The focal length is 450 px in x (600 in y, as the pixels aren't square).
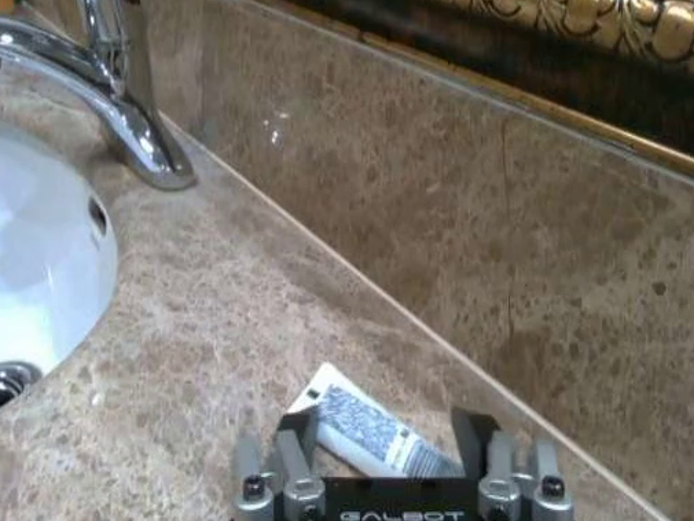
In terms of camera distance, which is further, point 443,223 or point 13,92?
point 13,92

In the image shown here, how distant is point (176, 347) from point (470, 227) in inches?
7.21

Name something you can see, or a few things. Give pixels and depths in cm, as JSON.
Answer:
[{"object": "small white packet", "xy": [363, 425], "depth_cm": 22.8}]

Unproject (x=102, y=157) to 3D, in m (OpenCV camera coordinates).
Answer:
(-0.232, -0.073, 0.433)

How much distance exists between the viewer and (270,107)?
15.83 inches

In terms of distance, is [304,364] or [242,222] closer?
[304,364]

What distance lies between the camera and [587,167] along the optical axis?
22.6 cm

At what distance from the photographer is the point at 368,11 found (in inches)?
12.14

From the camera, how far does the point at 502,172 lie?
25.9 centimetres

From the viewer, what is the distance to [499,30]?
24.3cm

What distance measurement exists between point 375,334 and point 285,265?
0.087 m

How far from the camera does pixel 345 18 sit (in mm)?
329

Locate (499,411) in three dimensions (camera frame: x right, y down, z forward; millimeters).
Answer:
(92, 69, 263)

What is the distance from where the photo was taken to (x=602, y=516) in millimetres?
215

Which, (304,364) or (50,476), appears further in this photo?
(304,364)

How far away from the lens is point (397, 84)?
0.302 m

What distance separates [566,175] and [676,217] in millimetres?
52

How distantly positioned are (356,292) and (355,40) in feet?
0.448
